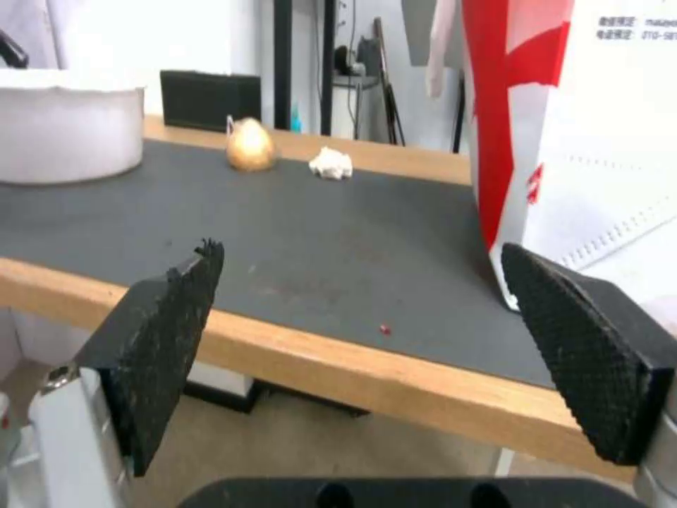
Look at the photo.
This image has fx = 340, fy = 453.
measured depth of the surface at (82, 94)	0.42 m
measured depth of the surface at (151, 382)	0.08 m
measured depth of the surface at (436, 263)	0.35 m
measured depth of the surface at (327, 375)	0.23 m
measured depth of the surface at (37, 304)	0.30 m
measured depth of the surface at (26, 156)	0.42 m
